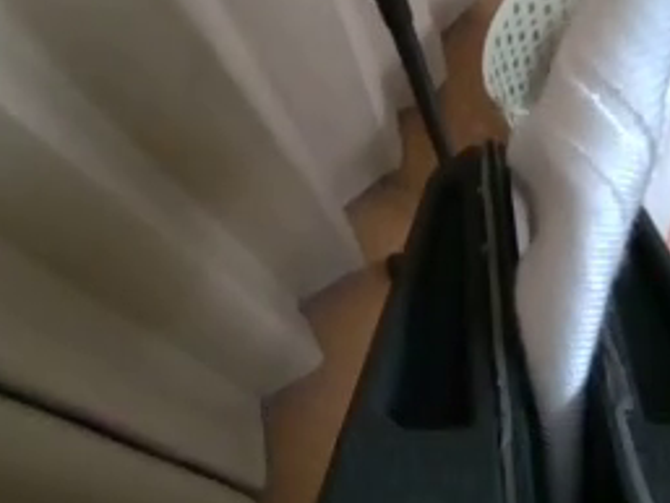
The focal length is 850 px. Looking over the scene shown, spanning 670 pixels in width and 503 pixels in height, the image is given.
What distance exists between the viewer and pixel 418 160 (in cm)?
155.5

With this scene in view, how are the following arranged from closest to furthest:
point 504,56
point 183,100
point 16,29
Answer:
point 16,29
point 183,100
point 504,56

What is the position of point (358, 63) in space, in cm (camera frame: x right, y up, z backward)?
(3.7, 28.1, -126.5)

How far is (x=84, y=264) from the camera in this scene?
97.3 cm

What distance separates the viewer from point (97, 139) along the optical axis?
3.001 ft

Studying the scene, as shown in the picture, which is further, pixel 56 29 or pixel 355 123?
pixel 355 123

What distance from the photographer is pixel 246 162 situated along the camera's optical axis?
44.74 inches

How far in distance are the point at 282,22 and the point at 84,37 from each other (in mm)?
327

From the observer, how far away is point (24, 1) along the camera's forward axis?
2.621 feet

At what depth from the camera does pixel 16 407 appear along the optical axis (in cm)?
88.3

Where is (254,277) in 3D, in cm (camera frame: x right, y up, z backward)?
(-11.2, -3.5, -126.2)

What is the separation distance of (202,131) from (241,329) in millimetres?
308

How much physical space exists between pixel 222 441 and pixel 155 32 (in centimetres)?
62.2

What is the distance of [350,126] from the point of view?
4.493 feet

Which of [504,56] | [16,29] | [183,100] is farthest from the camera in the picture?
[504,56]

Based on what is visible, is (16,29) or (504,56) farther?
(504,56)

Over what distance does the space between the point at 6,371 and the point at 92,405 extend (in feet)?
0.461

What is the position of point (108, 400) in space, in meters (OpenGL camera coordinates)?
(-0.246, -0.163, -0.998)

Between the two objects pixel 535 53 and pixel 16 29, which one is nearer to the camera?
pixel 16 29

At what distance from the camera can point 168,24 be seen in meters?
0.902

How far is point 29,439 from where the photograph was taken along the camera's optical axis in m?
0.905

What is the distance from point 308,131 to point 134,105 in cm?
40.1

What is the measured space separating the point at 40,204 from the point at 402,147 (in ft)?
2.609
